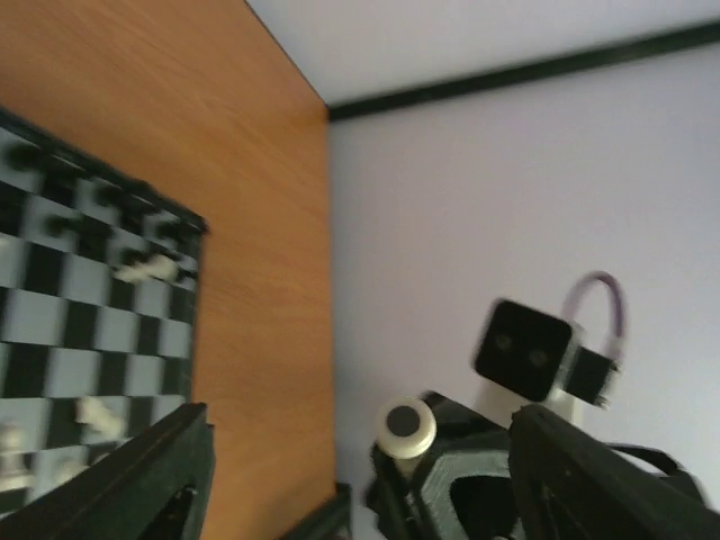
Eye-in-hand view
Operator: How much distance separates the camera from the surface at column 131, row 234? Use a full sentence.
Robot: From the lens, the surface at column 131, row 234 is about 35.5cm away.
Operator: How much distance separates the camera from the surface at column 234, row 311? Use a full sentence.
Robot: Along the camera's viewing axis, the surface at column 234, row 311 is 51.0cm out.
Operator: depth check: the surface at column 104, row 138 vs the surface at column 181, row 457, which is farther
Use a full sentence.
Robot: Comparing how far the surface at column 104, row 138 and the surface at column 181, row 457 are from the camera, the farther is the surface at column 104, row 138.
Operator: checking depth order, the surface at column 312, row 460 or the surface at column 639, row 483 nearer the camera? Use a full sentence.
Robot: Between the surface at column 312, row 460 and the surface at column 639, row 483, the lens is nearest to the surface at column 639, row 483.
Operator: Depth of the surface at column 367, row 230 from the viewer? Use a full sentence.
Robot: The surface at column 367, row 230 lies at roughly 86.5cm from the camera.
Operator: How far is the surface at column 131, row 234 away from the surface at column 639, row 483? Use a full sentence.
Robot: Between the surface at column 131, row 234 and the surface at column 639, row 483, the distance is 37.4cm.
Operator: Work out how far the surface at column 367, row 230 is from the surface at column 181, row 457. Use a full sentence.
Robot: The real-world distance between the surface at column 367, row 230 and the surface at column 181, row 457 is approximately 79.2cm.
